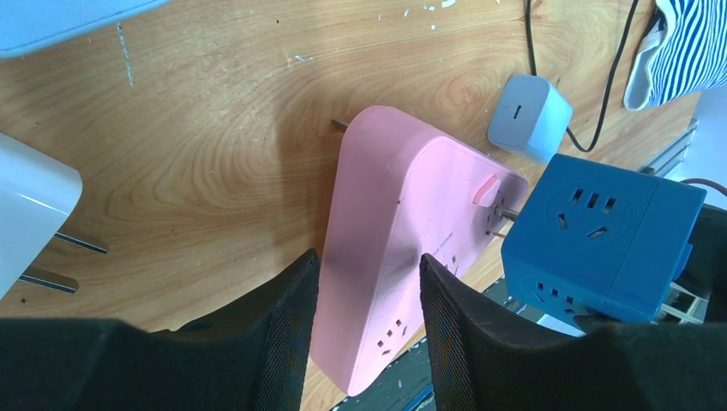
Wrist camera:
Is a rightward sweep from the image centre the one that risks meeting the light blue power strip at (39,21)?
no
If a horizontal line swept up the image from its bottom edge, which would it touch first, the blue cube socket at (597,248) or the light blue power strip?
the blue cube socket
If image x increased to the left instead, would the x of the blue cube socket minus the x of the light blue power strip be negative or positive?
negative
Relative to the white charger plug, does the gripper go toward or away from it when sliding slightly right in the camera's view?
toward
